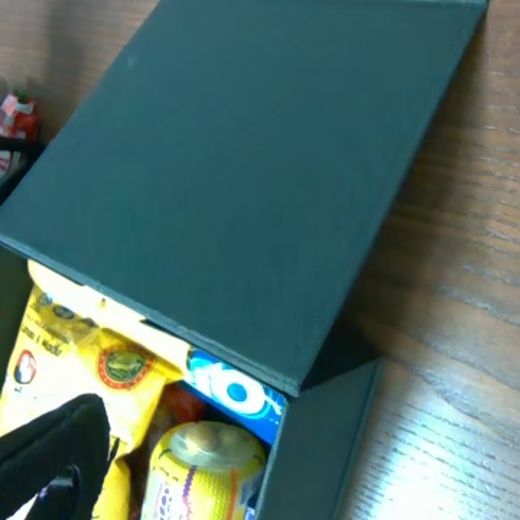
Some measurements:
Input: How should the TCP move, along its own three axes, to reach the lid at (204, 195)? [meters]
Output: 0.055 to the left, then 0.011 up, then 0.124 forward
